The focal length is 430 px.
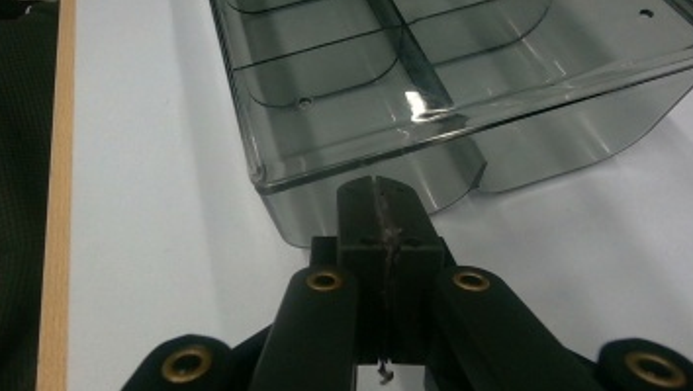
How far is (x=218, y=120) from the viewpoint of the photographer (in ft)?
0.55

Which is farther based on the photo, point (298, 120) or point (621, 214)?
point (298, 120)

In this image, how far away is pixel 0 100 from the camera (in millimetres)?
213

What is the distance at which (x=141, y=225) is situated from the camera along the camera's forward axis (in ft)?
0.48

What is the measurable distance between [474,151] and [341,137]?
0.06 metres

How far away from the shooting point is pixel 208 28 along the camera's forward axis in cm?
19.4

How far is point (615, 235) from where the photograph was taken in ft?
0.45

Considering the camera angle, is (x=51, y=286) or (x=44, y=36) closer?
(x=51, y=286)

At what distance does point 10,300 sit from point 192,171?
0.11 meters

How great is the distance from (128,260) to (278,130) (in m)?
0.07

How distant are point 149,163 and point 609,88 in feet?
0.49

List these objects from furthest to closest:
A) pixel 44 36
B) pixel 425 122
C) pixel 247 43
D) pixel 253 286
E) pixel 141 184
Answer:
pixel 44 36 → pixel 247 43 → pixel 141 184 → pixel 253 286 → pixel 425 122

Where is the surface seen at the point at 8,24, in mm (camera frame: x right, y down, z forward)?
(-199, -101, 241)

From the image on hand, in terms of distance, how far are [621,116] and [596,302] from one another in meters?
0.05

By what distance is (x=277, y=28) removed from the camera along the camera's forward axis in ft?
0.61

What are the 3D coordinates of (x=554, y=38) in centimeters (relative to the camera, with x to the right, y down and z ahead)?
(7.8, -5.9, 16.2)

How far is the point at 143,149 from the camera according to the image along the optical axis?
161mm

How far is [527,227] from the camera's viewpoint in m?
0.14

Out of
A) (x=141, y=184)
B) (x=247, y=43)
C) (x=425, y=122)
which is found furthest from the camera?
(x=247, y=43)

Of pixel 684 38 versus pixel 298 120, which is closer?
pixel 684 38

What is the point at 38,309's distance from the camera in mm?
181

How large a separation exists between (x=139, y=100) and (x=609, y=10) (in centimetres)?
17.3

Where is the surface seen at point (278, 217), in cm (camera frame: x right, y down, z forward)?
(-1.7, 0.6, 10.8)
